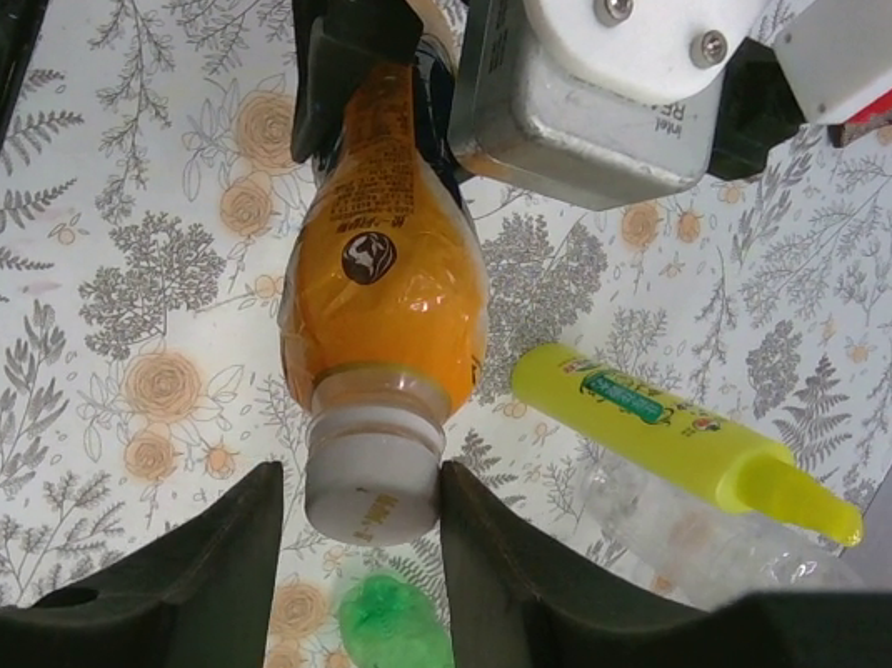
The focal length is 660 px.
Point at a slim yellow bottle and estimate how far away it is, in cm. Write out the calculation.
Pixel: (664, 428)
Edge pixels: (672, 484), (706, 412)
Size in the image = sqrt((706 - 672)^2 + (484 - 412)^2) = 80 px
Real size ≈ 3.8 cm
Distance from the camera = focal length * real size / size in the image = 660 * 3.8 / 80 = 31.4 cm
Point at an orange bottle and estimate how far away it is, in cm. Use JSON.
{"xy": [380, 294], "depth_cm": 14.8}
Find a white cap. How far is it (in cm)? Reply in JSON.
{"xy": [369, 477], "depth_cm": 13.0}
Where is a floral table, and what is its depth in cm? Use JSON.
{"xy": [79, 309], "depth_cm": 33.4}
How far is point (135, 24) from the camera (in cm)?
30.5
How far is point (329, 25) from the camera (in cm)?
14.7
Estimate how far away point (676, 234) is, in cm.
42.8
